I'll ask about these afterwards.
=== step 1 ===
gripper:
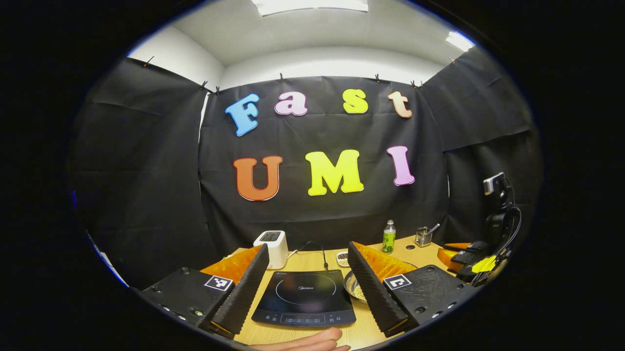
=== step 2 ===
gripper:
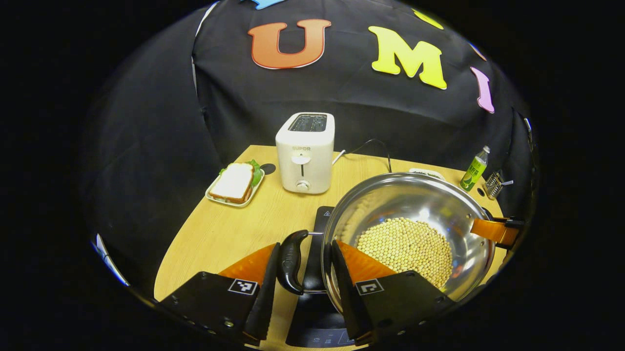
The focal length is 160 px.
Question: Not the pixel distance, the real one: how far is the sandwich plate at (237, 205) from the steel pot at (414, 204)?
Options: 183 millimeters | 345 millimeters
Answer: 345 millimeters

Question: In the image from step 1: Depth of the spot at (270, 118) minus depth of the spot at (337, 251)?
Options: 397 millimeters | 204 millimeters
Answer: 204 millimeters

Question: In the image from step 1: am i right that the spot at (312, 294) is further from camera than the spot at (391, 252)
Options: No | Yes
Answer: No

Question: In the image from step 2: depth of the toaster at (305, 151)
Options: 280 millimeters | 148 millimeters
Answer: 280 millimeters

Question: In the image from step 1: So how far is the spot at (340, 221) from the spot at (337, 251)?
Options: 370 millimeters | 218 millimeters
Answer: 218 millimeters

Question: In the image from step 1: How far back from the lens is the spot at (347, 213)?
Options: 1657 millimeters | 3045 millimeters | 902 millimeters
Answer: 902 millimeters

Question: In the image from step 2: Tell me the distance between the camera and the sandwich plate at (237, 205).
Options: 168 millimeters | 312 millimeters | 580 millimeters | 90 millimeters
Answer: 312 millimeters

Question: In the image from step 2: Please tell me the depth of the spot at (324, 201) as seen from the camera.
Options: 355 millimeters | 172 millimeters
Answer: 355 millimeters

